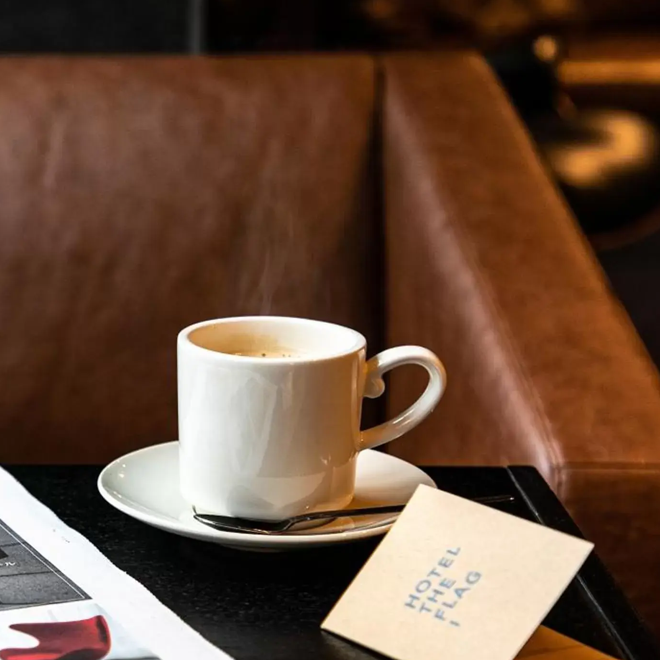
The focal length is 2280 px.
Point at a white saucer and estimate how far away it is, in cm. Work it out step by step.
Location: (174, 515)
Endpoints: (102, 495), (433, 483)
Apparent span = √((433 - 102)² + (495 - 483)²) = 331 px
Real span ≈ 14.5 cm
Depth = focal length × real span / apparent span = 2280 × 14.5 / 331 = 99.9 cm
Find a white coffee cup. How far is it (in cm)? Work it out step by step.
Location: (282, 412)
Endpoints: (181, 443), (443, 366)
Apparent span = √((443 - 181)² + (443 - 366)²) = 273 px
Real span ≈ 11.3 cm
Depth = focal length × real span / apparent span = 2280 × 11.3 / 273 = 94.4 cm
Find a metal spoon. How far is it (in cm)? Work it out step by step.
Location: (316, 516)
Endpoints: (198, 519), (512, 499)
Apparent span = √((512 - 198)² + (519 - 499)²) = 315 px
Real span ≈ 13.1 cm
Depth = focal length × real span / apparent span = 2280 × 13.1 / 315 = 94.8 cm
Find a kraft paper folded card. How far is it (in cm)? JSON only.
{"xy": [469, 595], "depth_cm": 85.2}
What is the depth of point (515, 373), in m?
1.199
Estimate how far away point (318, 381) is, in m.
0.934
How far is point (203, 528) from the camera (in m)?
0.945
